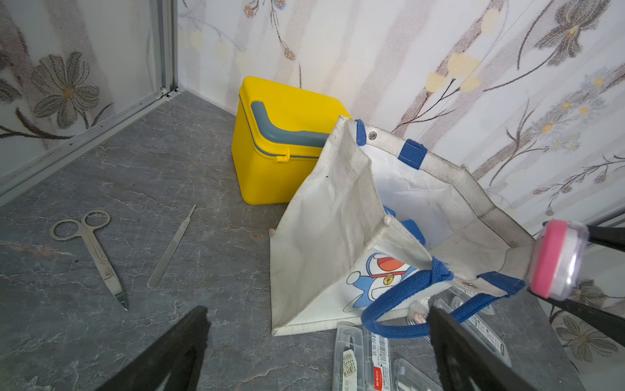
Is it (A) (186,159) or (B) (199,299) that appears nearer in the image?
(B) (199,299)

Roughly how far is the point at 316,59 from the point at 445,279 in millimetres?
444

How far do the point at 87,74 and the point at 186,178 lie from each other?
0.22 m

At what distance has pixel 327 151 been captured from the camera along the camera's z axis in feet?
0.86

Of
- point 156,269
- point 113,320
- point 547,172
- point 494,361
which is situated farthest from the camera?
point 547,172

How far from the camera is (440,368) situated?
0.08 metres

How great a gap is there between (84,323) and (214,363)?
0.14m

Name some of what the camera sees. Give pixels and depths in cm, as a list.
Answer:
- thin metal blade handle [172, 247]: 29.5 cm

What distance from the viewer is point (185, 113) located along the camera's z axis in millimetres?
452

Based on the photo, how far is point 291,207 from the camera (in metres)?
0.31

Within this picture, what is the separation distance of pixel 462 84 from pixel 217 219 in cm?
53.7

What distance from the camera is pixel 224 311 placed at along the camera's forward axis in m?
0.28

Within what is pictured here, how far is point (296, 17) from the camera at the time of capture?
0.42 metres

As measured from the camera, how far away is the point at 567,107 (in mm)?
458

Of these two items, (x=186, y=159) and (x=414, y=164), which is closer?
(x=414, y=164)

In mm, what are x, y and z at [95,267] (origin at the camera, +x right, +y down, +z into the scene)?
(-253, 79, 248)

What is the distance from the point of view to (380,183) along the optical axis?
393mm

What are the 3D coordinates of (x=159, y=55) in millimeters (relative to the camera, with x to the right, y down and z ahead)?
(-330, -269, 456)
